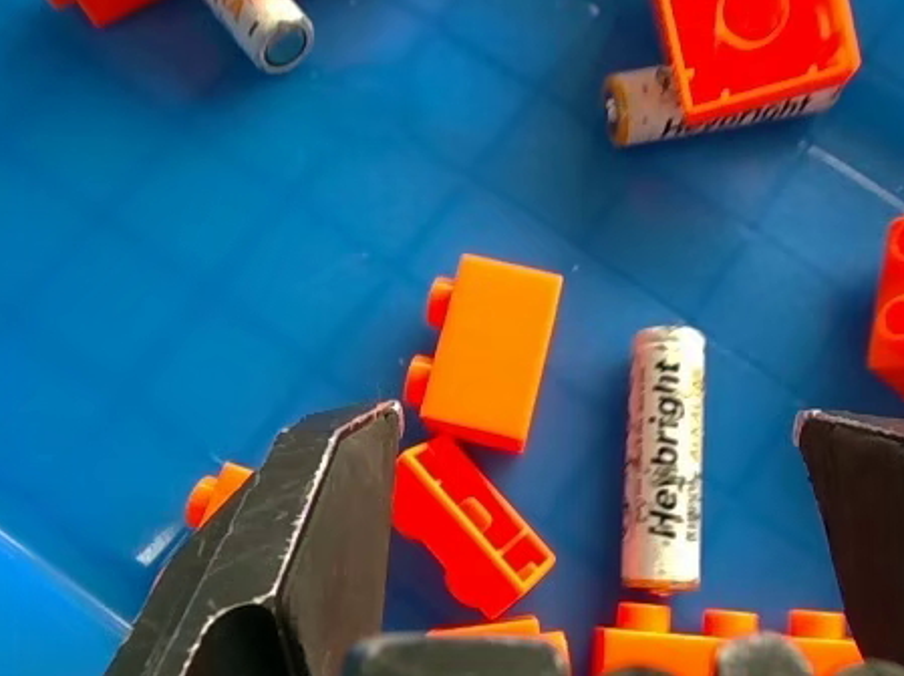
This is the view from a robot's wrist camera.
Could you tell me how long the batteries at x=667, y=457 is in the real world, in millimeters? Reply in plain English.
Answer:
The estimated length of the batteries at x=667, y=457 is 52 mm.
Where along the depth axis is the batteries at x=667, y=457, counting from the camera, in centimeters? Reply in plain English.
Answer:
From the lens, the batteries at x=667, y=457 is about 15.3 cm away.
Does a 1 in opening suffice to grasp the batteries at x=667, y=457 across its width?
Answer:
Yes
